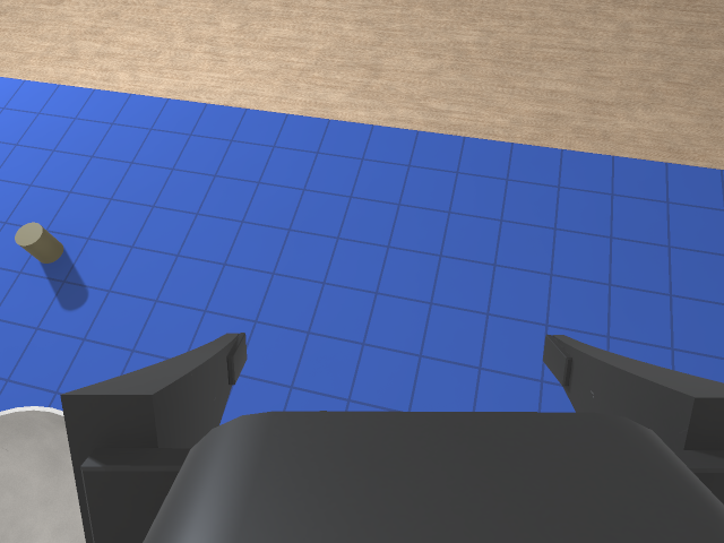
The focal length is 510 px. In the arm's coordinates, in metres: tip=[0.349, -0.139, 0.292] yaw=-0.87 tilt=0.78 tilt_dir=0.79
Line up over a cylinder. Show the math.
Cylinder: pixel (39, 242)
Where the gripper would land if lowered straight down: (401, 466)
Error right in the picture ≈ -0.323 m
Error up in the picture ≈ 0.191 m
Picture right, in the arm's axes = (cos(yaw), sin(yaw)) = (cos(-0.87), sin(-0.87)) = (0.645, -0.764)
Picture up, in the arm's axes = (-sin(yaw), cos(yaw)) = (0.764, 0.645)
Move = error right × picture right + error up × picture up = -0.323 × (0.645, -0.764) + 0.191 × (0.764, 0.645) = (-0.062, 0.370) m
Target = tip + move = (0.349, -0.139) + (-0.062, 0.370) = (0.287, 0.231) m
Length of the move = √((-0.062)² + 0.370²) = 0.375 m
Already lined up (within 0.02 m)? 0.375 ≥ 0.02, so no
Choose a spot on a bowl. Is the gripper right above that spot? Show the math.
Bowl: pixel (37, 479)
Where the gripper would land if lowered straight down: (401, 466)
Error right in the picture ≈ -0.278 m
Error up in the picture ≈ -0.007 m
Picture right, in the arm's axes = (cos(yaw), sin(yaw)) = (cos(-0.87), sin(-0.87)) = (0.645, -0.764)
Picture up, in the arm's axes = (-sin(yaw), cos(yaw)) = (0.764, 0.645)
Move = error right × picture right + error up × picture up = -0.278 × (0.645, -0.764) + (-0.007) × (0.764, 0.645) = (-0.185, 0.208) m
Target = tip + move = (0.349, -0.139) + (-0.185, 0.208) = (0.164, 0.069) m
Length of the move = √((-0.185)² + 0.208²) = 0.278 m
Lined up (within 0.02 m)? 0.278 ≥ 0.02, so no
